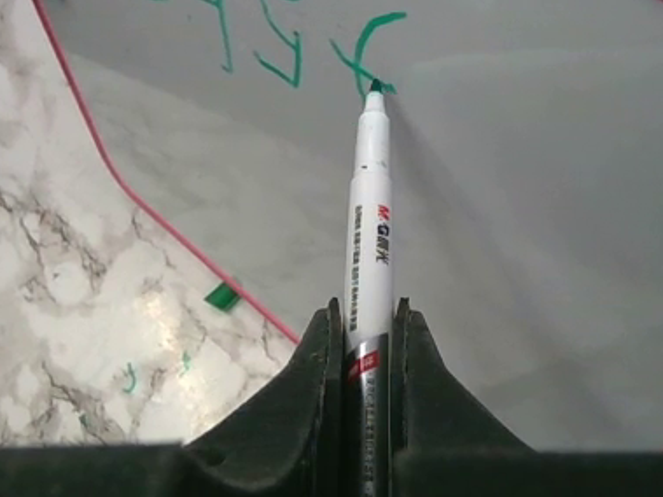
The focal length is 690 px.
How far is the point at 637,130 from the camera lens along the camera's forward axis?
0.413 ft

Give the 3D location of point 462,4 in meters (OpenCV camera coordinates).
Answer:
(0.028, -0.052, 0.142)

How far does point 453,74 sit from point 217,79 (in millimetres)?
124

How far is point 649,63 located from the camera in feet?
0.380

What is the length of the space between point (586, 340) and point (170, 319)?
12.30 inches

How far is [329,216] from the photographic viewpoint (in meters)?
0.254

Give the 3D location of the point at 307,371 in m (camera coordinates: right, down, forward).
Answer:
(-0.003, 0.019, 0.105)

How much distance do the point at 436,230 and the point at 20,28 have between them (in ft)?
1.677

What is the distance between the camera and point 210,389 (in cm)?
41.4

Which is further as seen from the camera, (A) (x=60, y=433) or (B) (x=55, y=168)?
(B) (x=55, y=168)

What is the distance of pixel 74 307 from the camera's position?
46.2cm

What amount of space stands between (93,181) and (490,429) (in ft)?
1.523

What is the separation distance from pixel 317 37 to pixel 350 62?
0.54 inches

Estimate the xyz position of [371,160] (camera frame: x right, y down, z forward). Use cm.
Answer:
(1.0, -2.1, 16.0)

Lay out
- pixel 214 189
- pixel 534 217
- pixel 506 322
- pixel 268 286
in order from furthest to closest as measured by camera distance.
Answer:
pixel 268 286, pixel 214 189, pixel 506 322, pixel 534 217

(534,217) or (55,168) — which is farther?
(55,168)

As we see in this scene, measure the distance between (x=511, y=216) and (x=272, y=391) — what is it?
0.094m

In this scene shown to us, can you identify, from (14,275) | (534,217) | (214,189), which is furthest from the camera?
(14,275)

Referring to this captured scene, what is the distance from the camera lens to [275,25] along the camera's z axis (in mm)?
204

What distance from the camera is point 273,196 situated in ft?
0.928

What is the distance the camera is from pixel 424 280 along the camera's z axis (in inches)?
8.82

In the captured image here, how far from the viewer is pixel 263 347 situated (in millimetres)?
416

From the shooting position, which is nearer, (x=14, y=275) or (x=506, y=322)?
(x=506, y=322)
